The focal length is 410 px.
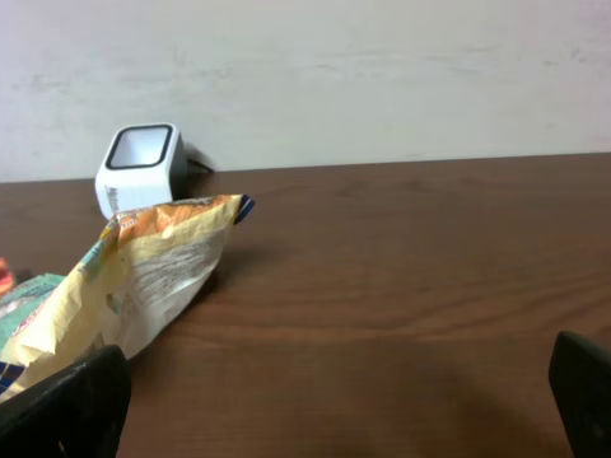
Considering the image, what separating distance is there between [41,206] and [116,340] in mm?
382

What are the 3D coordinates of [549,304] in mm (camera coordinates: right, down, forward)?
(204, 63, 331)

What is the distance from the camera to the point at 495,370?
0.283 meters

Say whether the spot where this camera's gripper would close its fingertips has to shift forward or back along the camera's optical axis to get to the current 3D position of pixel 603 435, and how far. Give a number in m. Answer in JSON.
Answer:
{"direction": "back", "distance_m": 0.018}

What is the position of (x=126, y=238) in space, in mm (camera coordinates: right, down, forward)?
(-126, 7, 301)

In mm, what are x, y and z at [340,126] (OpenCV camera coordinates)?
(50, -143, 574)

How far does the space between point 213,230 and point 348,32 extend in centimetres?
33.0

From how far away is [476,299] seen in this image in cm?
34.5

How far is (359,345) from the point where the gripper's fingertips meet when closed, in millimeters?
231

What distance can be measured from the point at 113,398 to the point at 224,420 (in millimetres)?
206

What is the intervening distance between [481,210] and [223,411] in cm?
35.1

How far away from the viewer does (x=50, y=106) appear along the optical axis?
587 millimetres

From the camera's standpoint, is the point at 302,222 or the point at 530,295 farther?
the point at 302,222

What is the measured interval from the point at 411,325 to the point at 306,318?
87 millimetres

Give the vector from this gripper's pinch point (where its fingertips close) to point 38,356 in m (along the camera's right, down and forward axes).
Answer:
(-0.149, 0.035, 0.136)

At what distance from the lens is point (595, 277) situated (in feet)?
1.156

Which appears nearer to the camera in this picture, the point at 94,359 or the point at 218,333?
the point at 94,359

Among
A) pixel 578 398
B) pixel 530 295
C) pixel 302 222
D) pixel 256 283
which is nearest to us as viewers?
pixel 578 398

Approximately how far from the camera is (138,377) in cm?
31.4

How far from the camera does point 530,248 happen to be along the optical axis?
15.65 inches

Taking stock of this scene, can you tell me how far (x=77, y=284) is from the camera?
257 mm

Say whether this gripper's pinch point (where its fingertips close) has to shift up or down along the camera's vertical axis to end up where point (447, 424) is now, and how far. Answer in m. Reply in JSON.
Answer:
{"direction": "down", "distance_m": 0.089}

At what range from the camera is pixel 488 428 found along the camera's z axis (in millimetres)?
248

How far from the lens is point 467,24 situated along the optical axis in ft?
1.620

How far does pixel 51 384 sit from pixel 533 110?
24.39 inches

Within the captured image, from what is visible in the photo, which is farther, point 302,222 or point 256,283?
point 302,222

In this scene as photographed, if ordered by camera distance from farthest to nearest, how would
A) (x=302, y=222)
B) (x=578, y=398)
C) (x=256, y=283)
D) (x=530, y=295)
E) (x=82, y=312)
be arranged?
(x=302, y=222)
(x=256, y=283)
(x=530, y=295)
(x=82, y=312)
(x=578, y=398)
